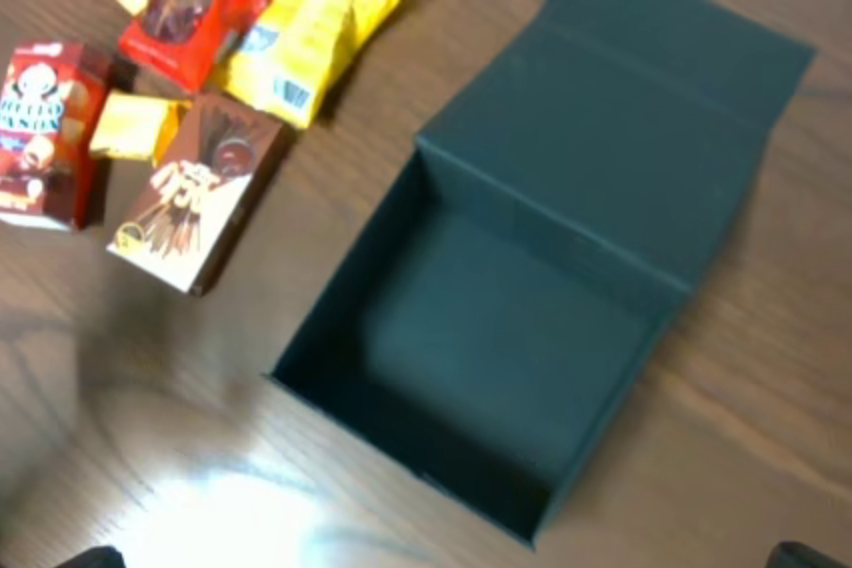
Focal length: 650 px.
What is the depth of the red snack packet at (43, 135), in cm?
50.9
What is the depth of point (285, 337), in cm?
49.7
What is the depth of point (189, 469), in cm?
49.0
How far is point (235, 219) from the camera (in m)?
0.494
